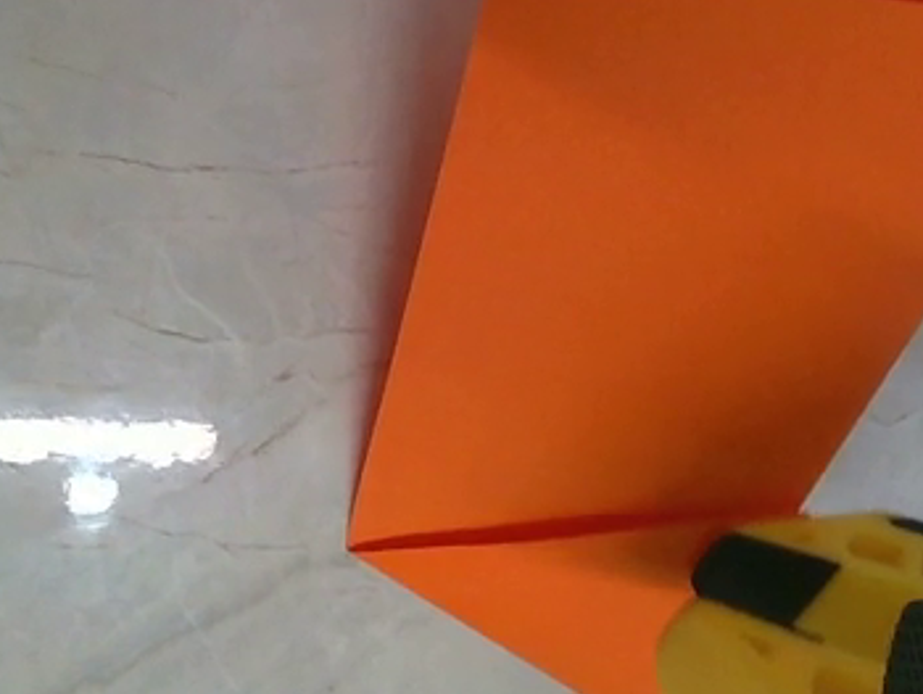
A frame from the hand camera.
Prompt: find the forward offset of the orange sheet at <739, 135> from the fingertips along the approach axis
In metres, please. Number only.
Response: 0.069

Prompt: For the orange sheet at <739, 135>, what's the left/right correction for the gripper? In metres, please. Number only. Use signs: + is right.
Response: 0.048

Prompt: Figure out if the end effector must move up or down in its own image frame to point at the orange sheet at <739, 135>.
Response: up

